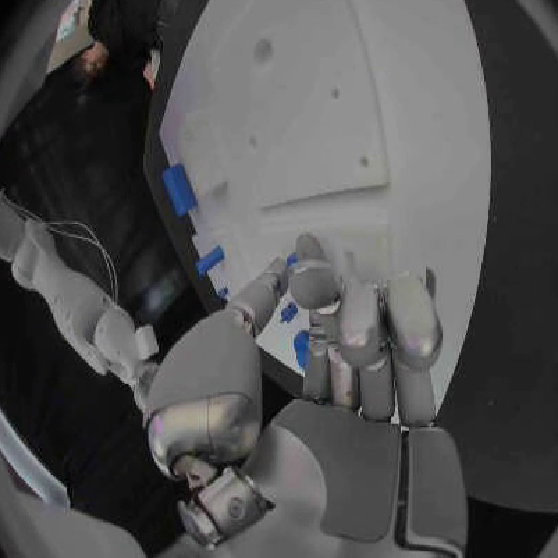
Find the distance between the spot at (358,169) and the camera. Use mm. About 88 mm from the camera.
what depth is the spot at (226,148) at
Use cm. About 16.4 cm.
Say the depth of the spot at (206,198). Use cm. Roughly 24.3 cm.
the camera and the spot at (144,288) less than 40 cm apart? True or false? False
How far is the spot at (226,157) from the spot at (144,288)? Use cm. Roughly 97.7 cm in a straight line.
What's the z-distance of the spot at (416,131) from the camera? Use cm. It's about 6.5 cm away.
